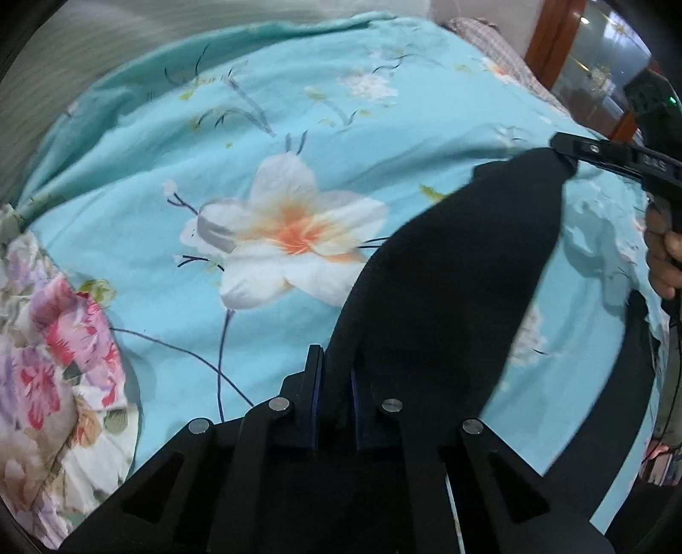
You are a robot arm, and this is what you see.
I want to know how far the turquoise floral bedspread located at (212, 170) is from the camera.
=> 13.1 centimetres
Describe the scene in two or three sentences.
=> A black gripper in the foreground holds part of a dark piece of cloth over a light blue fabric printed with large white flowers. At the right, a hand holds another black gripper device that grips the far end of the cloth. A pink and white floral fabric lies at the left, and a wooden-framed glass panel is in the top right corner.
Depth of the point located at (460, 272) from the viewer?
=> 13.6 centimetres
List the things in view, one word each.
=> Grippers, cloth, bedspread, flowers, hand, glass
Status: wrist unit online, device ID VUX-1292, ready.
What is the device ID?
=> VUX-1292
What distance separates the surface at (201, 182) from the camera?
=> 12.9 centimetres
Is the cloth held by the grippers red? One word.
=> Black
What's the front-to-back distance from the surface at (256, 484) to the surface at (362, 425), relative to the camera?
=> 2.5 centimetres
